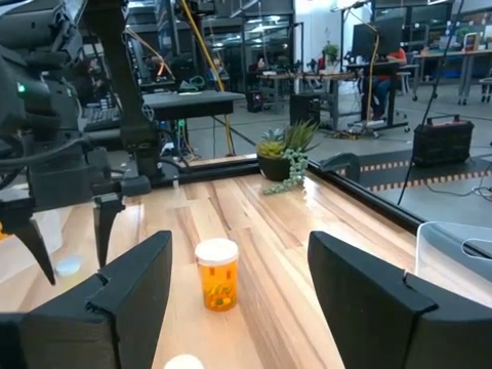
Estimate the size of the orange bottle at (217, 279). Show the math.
Actual span: about 7.7 cm
Endpoints: (217, 238), (217, 311)
Span in pixels = 311 - 238 = 73 px
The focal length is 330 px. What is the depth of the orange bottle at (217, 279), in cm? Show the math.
Distance from the camera = focal length * actual span / span in pixels = 330 * 7.7 / 73 = 34.8 cm
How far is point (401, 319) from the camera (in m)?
0.063
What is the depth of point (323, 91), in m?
4.405
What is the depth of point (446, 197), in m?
2.494
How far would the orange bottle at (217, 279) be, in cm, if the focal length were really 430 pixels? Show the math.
Distance from the camera = focal length * actual span / span in pixels = 430 * 7.7 / 73 = 45.4 cm
